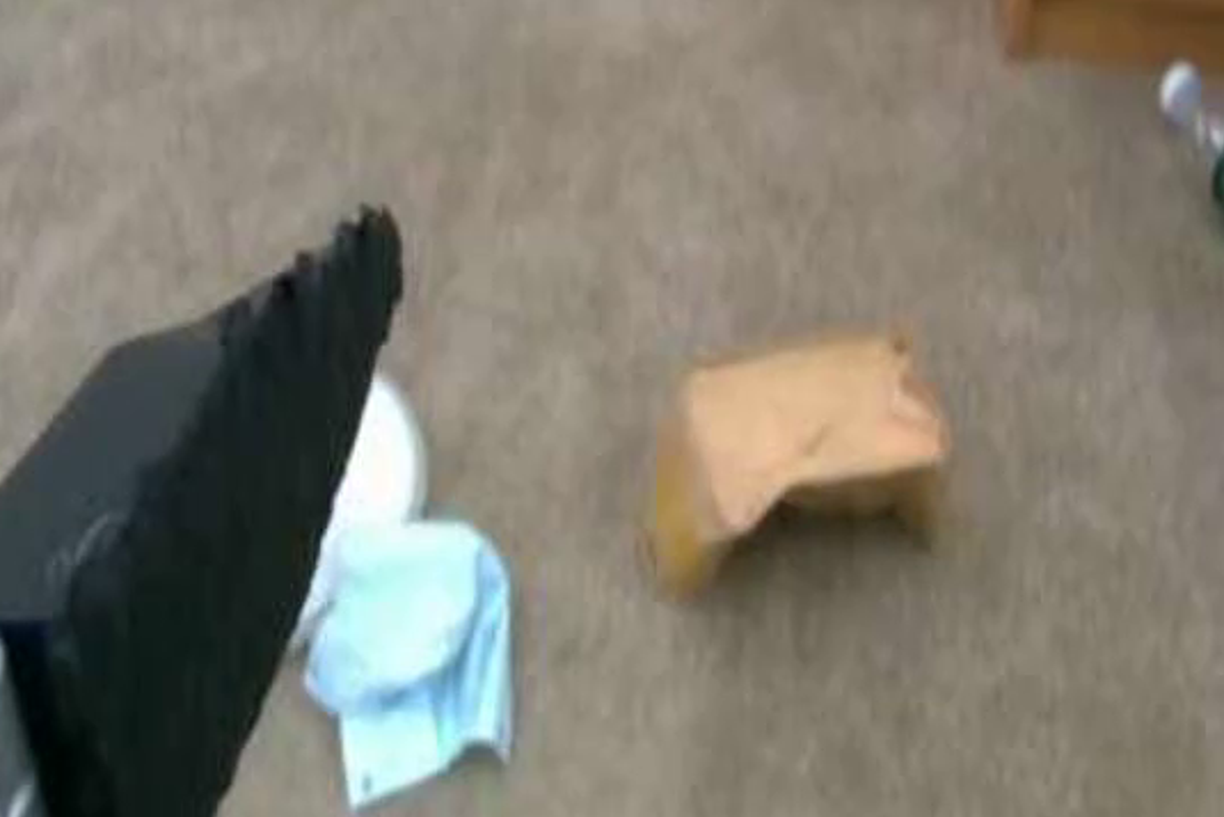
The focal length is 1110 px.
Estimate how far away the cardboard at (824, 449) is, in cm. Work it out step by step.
Actual size ~ 15.8 cm
Edge pixels: (654, 490), (941, 422)
Size in pixels = sqrt((941 - 654)**2 + (490 - 422)**2) = 295 px
Distance from the camera = focal length * actual size / size in pixels = 1110 * 15.8 / 295 = 59.5 cm
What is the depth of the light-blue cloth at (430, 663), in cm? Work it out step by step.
Actual size ~ 10.0 cm
Edge pixels: (307, 667), (508, 662)
Size in pixels = sqrt((508 - 307)**2 + (667 - 662)**2) = 201 px
Distance from the camera = focal length * actual size / size in pixels = 1110 * 10.0 / 201 = 55.2 cm
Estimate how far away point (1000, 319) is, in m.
0.76
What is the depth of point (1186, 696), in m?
0.58
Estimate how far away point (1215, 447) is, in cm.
69.9
